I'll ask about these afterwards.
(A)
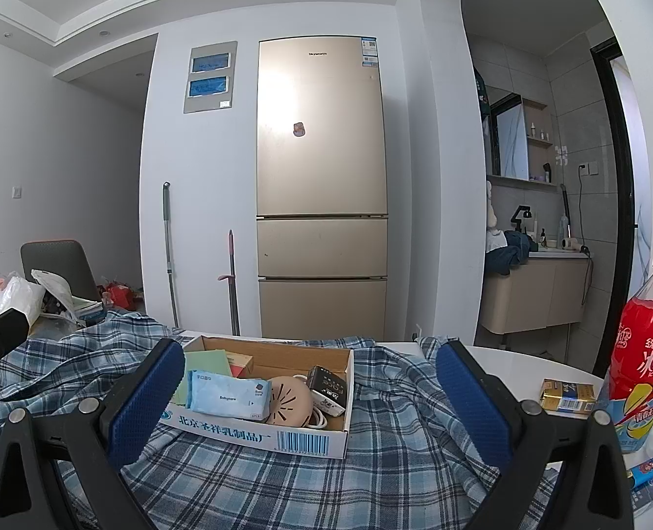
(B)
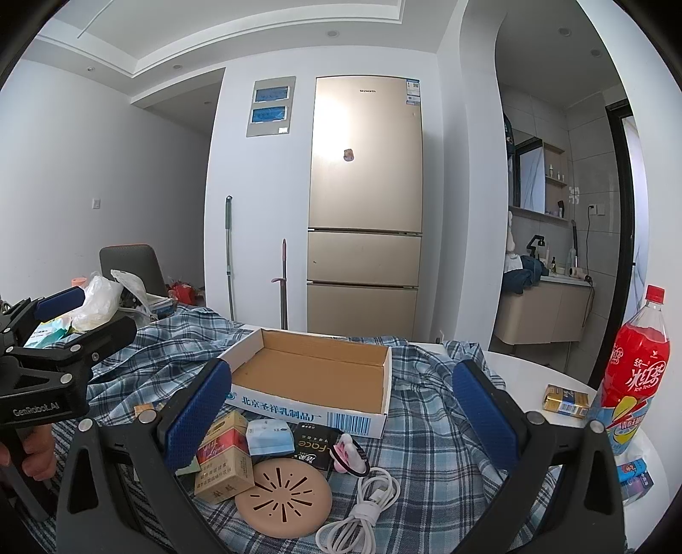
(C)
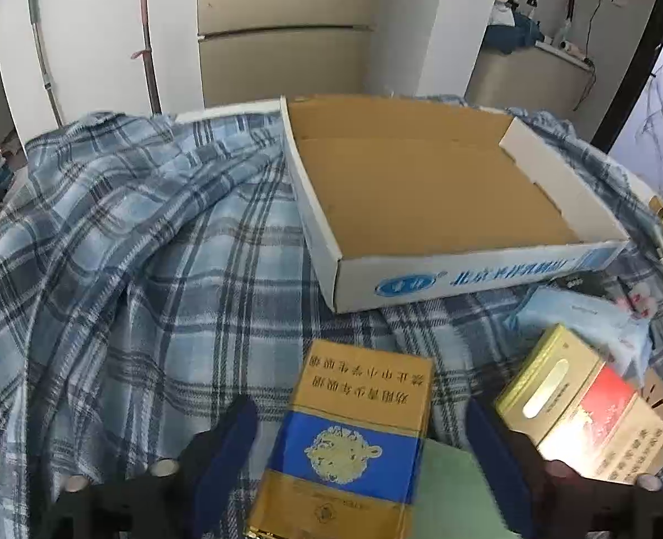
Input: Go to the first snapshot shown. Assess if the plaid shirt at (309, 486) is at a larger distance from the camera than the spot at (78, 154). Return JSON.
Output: {"result": false}
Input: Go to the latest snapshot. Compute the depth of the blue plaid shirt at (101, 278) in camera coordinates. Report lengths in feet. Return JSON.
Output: {"result_ft": 0.5}
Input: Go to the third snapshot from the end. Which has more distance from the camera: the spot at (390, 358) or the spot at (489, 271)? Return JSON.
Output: {"result": "spot at (489, 271)"}
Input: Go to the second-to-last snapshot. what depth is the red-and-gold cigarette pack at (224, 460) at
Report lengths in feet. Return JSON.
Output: {"result_ft": 0.6}
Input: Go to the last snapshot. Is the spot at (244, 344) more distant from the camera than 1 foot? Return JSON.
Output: {"result": false}
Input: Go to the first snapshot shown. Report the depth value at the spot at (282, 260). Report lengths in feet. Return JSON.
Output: {"result_ft": 3.9}
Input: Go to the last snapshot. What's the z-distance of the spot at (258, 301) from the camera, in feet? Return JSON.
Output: {"result_ft": 0.6}
